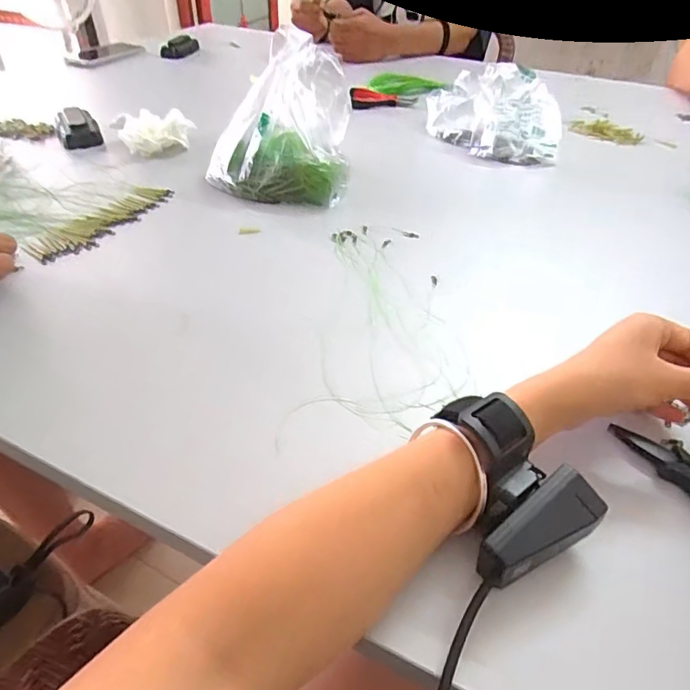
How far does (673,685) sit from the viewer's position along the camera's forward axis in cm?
24.0

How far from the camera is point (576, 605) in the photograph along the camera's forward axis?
263mm

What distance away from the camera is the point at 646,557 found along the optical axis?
0.283 meters

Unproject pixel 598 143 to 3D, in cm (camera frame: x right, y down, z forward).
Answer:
(37.3, -29.6, 74.7)

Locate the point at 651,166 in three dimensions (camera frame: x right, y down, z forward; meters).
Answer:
(0.410, -0.239, 0.679)

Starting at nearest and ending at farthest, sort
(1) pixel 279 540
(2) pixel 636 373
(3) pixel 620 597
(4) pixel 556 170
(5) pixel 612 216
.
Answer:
(1) pixel 279 540 → (3) pixel 620 597 → (2) pixel 636 373 → (5) pixel 612 216 → (4) pixel 556 170

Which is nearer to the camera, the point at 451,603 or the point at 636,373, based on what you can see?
the point at 451,603

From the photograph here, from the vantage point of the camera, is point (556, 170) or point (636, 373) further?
point (556, 170)

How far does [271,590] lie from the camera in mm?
208

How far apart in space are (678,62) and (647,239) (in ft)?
2.179

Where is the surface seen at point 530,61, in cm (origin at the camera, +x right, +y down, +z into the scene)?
(60.7, -92.9, 166.3)

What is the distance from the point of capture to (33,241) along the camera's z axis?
0.503 metres

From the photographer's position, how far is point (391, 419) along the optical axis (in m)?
0.349

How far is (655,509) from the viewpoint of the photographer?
0.302m

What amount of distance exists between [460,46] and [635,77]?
798mm

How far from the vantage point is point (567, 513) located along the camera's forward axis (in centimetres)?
25.9

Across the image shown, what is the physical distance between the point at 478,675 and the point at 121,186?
1.949 ft

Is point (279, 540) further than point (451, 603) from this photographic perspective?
No

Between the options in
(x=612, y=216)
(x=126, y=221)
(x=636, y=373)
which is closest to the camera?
(x=636, y=373)

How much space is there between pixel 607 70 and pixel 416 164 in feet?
4.381

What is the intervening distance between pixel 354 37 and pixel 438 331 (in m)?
0.871

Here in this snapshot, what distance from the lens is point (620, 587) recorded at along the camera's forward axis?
0.888ft

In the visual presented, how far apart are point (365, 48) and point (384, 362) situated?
92.1cm
